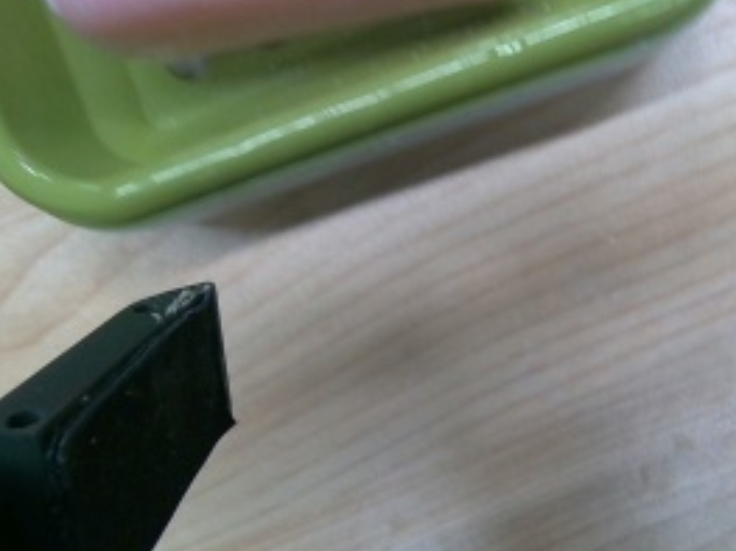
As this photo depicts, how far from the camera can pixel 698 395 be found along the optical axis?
4.90 inches

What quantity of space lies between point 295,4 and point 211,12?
13mm

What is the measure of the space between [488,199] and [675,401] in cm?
6.1

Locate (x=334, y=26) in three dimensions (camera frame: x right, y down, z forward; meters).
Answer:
(-0.005, -0.041, 0.103)

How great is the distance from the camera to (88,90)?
125mm

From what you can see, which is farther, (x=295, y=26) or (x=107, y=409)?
(x=295, y=26)

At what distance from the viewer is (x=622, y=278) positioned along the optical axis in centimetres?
12.5

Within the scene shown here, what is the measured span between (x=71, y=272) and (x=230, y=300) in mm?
37

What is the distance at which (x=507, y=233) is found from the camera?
0.419 feet

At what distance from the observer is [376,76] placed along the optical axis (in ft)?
0.32

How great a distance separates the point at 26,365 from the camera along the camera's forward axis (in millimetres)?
152

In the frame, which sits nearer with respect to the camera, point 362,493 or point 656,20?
point 656,20

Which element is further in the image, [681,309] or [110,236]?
[110,236]

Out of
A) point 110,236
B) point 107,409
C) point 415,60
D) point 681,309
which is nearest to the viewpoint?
point 107,409

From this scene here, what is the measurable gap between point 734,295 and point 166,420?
0.368 feet

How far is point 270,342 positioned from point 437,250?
0.141 ft

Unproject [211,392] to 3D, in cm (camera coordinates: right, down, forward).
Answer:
(-2.2, 1.7, 9.0)

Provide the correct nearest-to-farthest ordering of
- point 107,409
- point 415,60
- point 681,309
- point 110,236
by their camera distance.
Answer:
point 107,409 < point 415,60 < point 681,309 < point 110,236

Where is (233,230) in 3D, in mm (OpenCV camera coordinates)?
(-29, -10, 139)

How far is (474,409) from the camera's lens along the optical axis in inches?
5.27

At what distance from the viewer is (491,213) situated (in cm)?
12.8

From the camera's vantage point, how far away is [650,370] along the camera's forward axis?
0.13 metres

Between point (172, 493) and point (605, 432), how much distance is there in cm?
9.2
